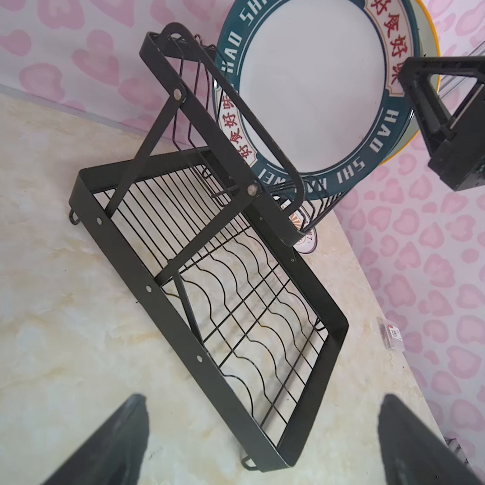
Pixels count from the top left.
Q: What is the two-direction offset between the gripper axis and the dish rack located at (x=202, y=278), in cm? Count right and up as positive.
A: -8.4, -16.1
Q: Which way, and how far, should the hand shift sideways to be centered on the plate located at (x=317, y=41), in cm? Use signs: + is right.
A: +5.9
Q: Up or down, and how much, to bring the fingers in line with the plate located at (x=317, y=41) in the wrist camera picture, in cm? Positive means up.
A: +12.4
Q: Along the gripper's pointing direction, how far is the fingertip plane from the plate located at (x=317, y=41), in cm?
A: 27.6
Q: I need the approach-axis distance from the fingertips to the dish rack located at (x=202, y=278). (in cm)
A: 32.2
